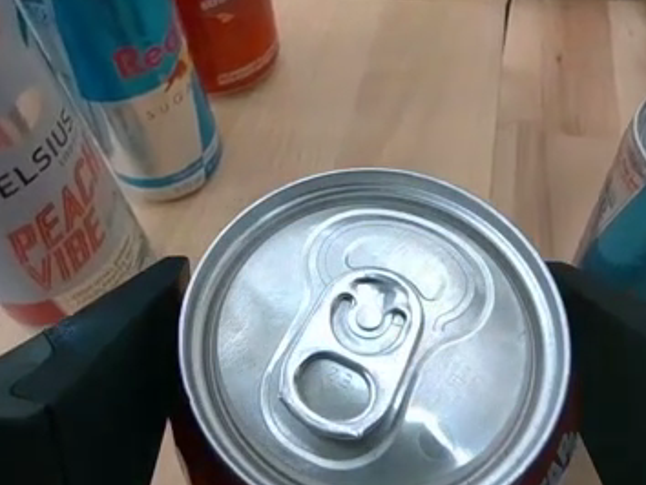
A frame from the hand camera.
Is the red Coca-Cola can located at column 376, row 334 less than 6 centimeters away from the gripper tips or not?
yes
